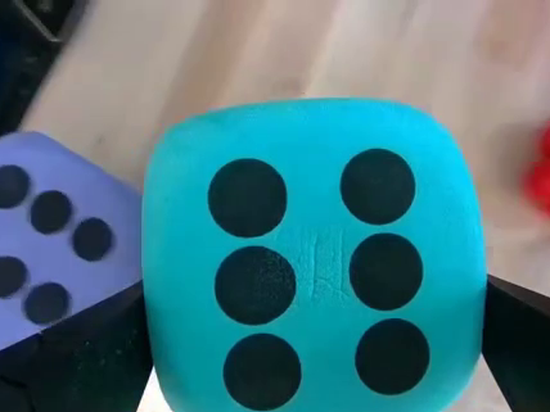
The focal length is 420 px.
Measured at the fingertips, my distance to the large dotted die at <315, 249> is 0.02 m.
